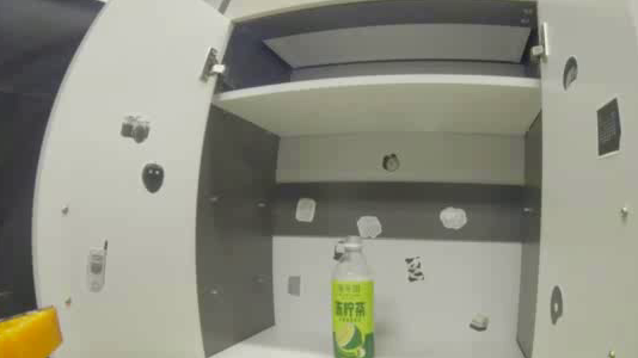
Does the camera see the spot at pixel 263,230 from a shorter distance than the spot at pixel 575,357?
Nope.
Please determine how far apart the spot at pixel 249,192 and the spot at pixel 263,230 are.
0.095 meters.
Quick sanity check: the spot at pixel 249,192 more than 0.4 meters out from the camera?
Yep.
